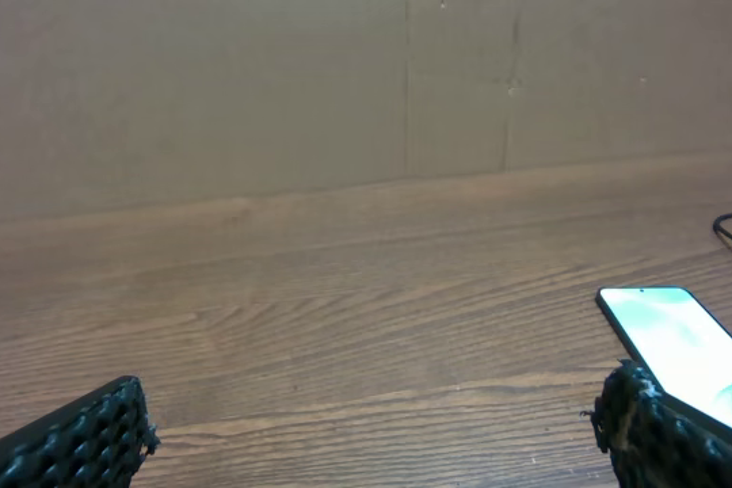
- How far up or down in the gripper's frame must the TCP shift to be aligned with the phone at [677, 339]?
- 5.2 in down
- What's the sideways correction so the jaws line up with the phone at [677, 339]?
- 9.2 in to the right
